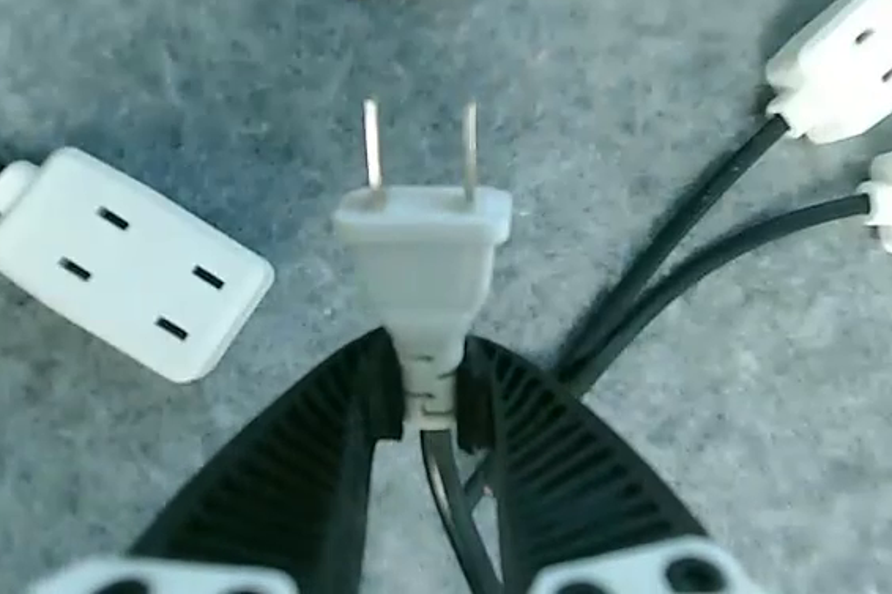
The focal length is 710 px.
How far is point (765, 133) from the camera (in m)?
0.19
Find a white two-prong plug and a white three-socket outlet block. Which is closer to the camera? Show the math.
White two-prong plug: at (423, 248), depth ~ 10.6 cm
White three-socket outlet block: at (130, 265), depth ~ 14.4 cm
Depths: 10.6 < 14.4
Closer: white two-prong plug
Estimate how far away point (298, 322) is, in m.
0.17
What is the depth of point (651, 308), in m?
0.18
